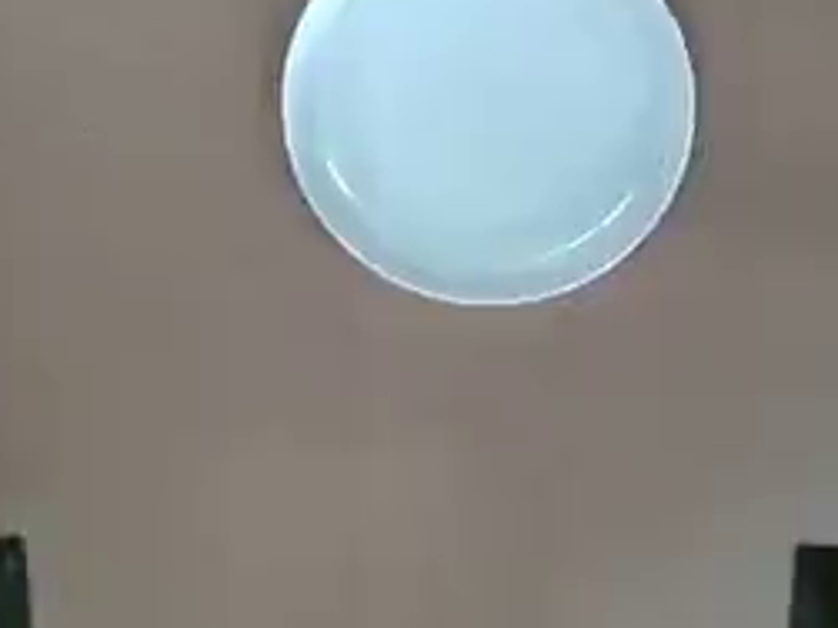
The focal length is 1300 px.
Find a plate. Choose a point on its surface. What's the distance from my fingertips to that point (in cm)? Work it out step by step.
Where the fingertips would meet: at (418, 562), depth ~ 15.6 cm
Plate: at (485, 81), depth ~ 59.2 cm
Forward = object depth - fingertip depth = 59.2 - 15.6 = 43.6 cm
Right of the fingertips ~ 0.8 cm
Down from the fingertips ~ -7.8 cm
Straight-line distance = sqrt(forward**2 + right**2 + down**2) = sqrt(43.6**2 + 0.8**2 + (-7.8)**2) = 44.3 cm
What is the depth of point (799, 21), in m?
0.590
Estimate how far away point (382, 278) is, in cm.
62.8
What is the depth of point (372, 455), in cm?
65.2
